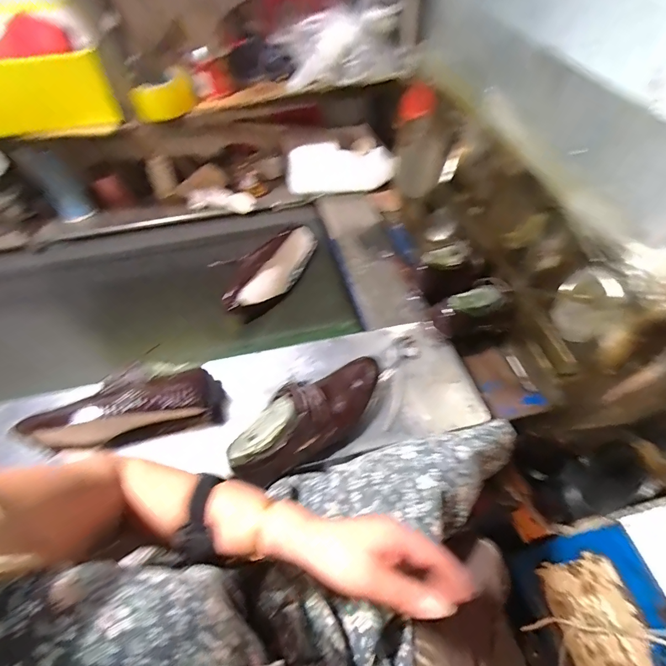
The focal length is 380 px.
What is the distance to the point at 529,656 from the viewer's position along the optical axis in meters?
1.04

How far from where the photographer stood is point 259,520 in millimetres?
345

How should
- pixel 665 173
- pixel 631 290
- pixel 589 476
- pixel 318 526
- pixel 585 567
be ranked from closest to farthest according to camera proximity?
pixel 318 526, pixel 665 173, pixel 631 290, pixel 585 567, pixel 589 476

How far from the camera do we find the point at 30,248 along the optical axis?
90.2 centimetres

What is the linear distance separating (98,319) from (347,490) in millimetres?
815

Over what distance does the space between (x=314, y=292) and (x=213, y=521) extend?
61.2 centimetres

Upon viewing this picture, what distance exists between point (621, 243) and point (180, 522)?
22.89 inches

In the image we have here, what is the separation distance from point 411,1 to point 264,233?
579mm

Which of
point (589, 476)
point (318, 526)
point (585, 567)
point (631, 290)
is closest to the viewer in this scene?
point (318, 526)

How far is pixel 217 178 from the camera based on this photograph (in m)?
1.10

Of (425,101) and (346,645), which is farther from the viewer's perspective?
(425,101)

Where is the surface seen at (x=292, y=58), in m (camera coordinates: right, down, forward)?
(-0.083, -0.562, 0.781)

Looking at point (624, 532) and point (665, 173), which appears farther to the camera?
point (624, 532)

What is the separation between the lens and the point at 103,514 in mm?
329

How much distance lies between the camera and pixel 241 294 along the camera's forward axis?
740mm

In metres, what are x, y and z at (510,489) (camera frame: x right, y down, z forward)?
(0.455, 0.402, 0.979)

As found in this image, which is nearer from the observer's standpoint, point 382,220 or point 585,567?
point 585,567

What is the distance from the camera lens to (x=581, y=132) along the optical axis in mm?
470

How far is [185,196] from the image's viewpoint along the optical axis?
100.0cm

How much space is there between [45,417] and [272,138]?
98.4 cm

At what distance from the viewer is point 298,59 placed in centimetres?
78.5

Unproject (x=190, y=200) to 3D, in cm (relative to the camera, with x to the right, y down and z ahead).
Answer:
(-37.7, -35.1, 100.8)

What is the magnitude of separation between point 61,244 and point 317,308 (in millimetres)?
630
